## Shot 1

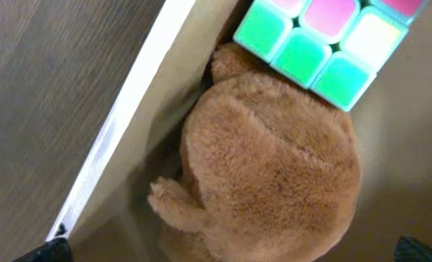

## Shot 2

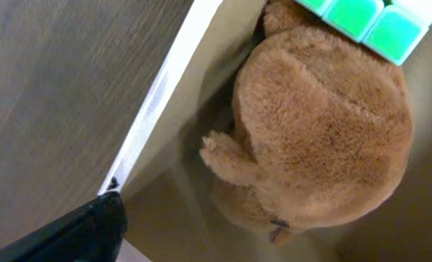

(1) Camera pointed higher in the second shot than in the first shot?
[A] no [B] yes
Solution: A
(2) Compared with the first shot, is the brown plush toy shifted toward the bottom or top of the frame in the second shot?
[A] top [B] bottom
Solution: A
